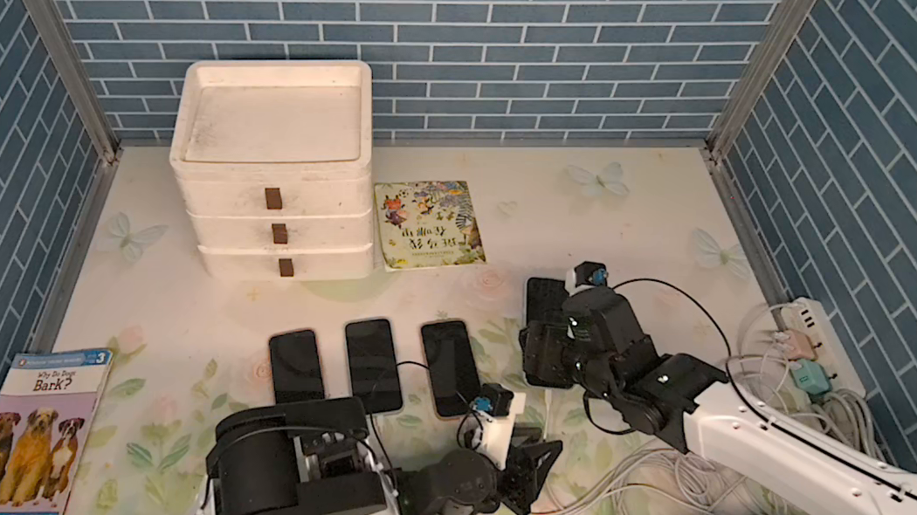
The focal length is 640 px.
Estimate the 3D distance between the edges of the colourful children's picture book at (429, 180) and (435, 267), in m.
0.176
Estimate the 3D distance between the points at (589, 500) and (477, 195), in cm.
53.2
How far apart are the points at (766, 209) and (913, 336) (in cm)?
35.7
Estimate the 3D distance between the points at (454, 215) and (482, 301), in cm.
17.5
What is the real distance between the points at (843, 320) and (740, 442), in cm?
55.6
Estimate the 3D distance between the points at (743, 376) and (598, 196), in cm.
37.7
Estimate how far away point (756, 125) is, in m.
1.170
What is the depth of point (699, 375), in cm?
61.5
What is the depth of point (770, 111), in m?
1.126
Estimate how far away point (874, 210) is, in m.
0.881
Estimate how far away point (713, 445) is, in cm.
56.1
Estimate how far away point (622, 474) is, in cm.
82.7
